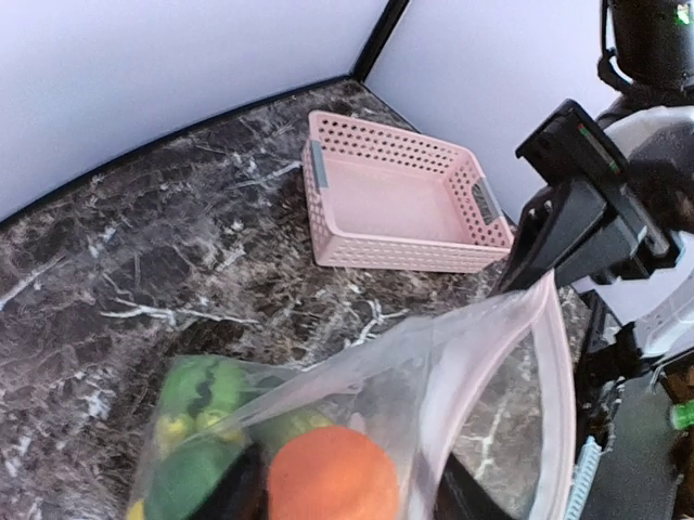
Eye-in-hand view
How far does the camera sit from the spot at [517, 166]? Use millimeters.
679
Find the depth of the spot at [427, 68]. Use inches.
27.2
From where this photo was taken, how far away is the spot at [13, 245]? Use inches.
12.3
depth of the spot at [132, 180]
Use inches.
16.5
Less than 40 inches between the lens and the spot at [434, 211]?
Yes
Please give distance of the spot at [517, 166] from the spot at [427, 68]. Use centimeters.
27.5
